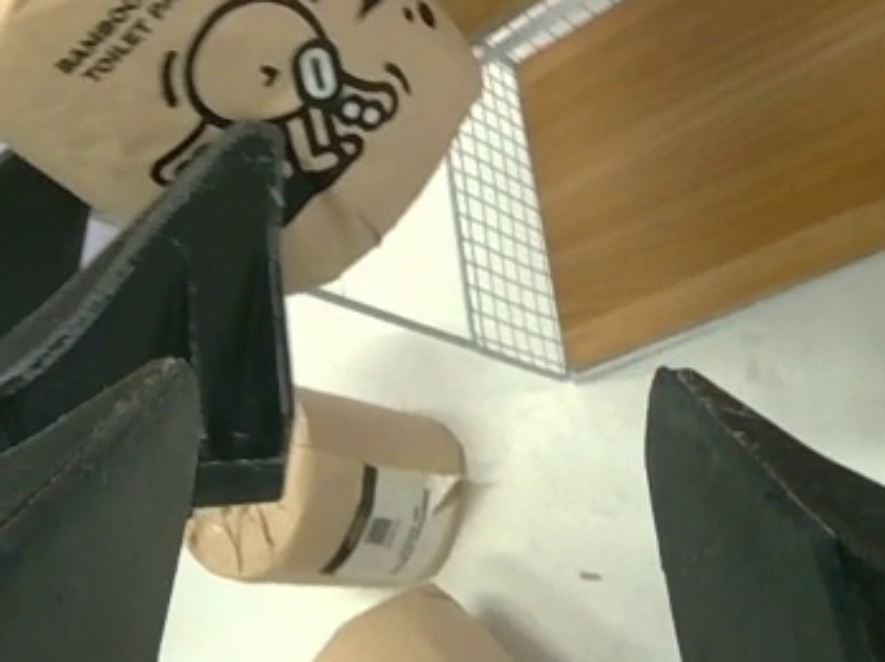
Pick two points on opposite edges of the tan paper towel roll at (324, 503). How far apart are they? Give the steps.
Real size ~ 9.2 cm
Opposite edges: (319, 582), (331, 397)
Size in the image = sqrt((331 - 319)**2 + (582 - 397)**2) = 185 px
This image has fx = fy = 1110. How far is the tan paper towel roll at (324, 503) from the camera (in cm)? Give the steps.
Distance = focal length * real size / size in the image = 1110 * 9.2 / 185 = 55.2 cm
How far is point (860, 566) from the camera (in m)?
0.08
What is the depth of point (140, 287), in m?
0.24
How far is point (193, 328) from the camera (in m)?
0.25
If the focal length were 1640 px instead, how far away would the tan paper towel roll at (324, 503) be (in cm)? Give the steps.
Distance = focal length * real size / size in the image = 1640 * 9.2 / 185 = 81.6 cm
